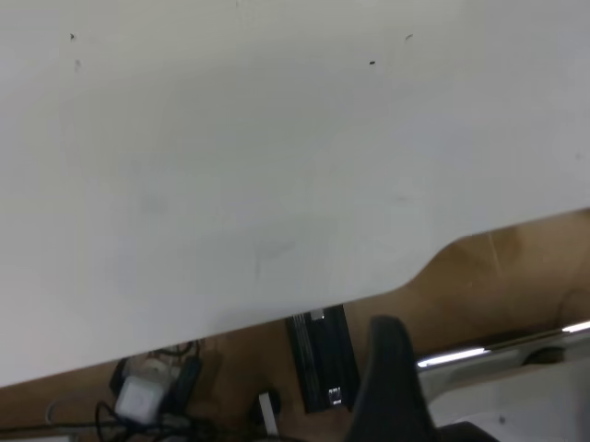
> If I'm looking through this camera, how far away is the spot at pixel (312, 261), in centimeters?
It's roughly 39.4 cm from the lens.
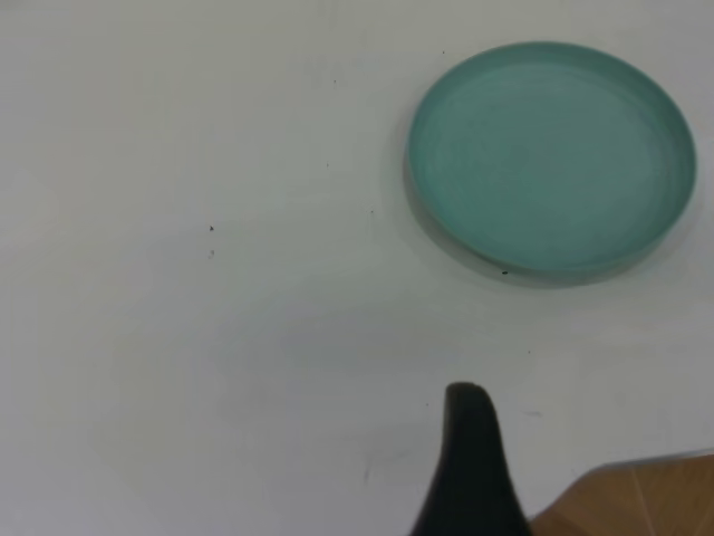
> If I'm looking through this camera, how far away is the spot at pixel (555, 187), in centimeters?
It's roughly 49.9 cm from the lens.
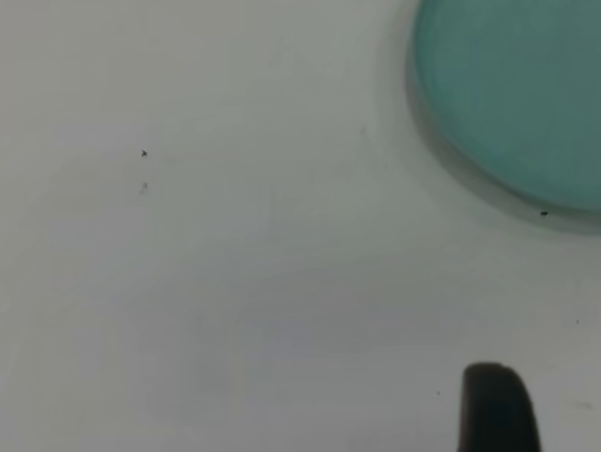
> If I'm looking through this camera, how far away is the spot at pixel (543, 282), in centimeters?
It's roughly 45.2 cm from the lens.
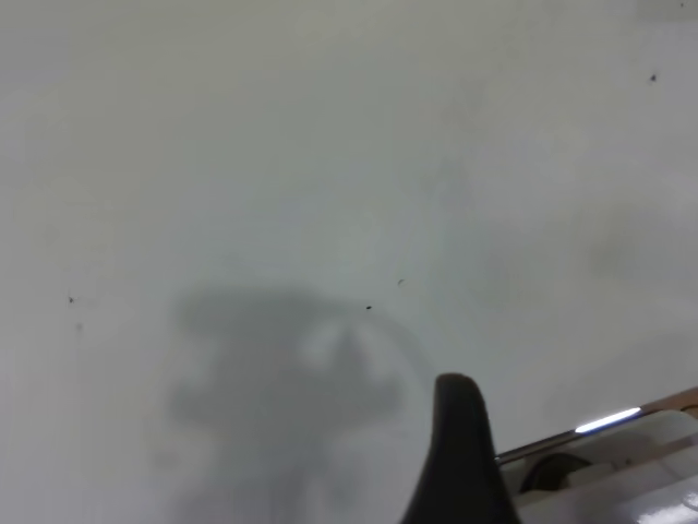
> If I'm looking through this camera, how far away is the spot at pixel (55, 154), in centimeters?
It's roughly 48.4 cm from the lens.
